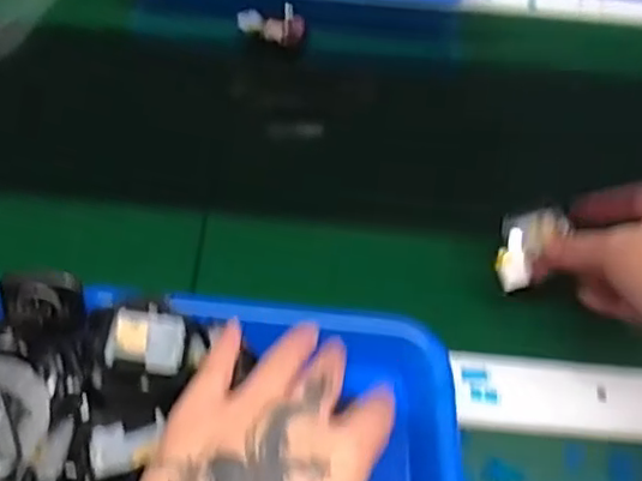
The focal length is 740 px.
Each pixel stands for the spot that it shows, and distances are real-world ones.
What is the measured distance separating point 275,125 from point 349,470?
822mm

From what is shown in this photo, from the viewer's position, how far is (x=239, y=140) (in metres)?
1.114

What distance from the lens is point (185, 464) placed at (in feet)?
0.914

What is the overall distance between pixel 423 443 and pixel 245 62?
764mm

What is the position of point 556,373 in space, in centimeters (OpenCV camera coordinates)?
(13.3, 7.5, 42.9)

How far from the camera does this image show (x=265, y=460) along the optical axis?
0.918ft

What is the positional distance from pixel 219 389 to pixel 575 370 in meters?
0.220

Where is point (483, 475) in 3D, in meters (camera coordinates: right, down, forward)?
(0.082, 0.119, 0.386)

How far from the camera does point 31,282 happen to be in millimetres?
377

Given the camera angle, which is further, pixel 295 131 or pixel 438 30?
pixel 295 131

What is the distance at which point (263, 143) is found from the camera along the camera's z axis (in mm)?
1096

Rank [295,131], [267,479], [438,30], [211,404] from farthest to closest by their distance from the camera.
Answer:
[295,131]
[438,30]
[211,404]
[267,479]

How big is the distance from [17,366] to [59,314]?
0.044 m

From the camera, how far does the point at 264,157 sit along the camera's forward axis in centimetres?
111.0

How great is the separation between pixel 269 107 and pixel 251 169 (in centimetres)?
12.1

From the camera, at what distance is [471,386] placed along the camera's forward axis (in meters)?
0.419

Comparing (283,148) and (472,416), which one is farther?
(283,148)

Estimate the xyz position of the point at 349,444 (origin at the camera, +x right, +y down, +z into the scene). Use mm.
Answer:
(11, 81, 300)

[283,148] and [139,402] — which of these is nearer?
[139,402]

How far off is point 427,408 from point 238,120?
2.562 ft

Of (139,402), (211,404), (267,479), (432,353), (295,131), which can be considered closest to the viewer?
(267,479)

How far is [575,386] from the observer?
42.6 cm

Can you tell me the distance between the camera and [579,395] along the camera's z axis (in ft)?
1.393
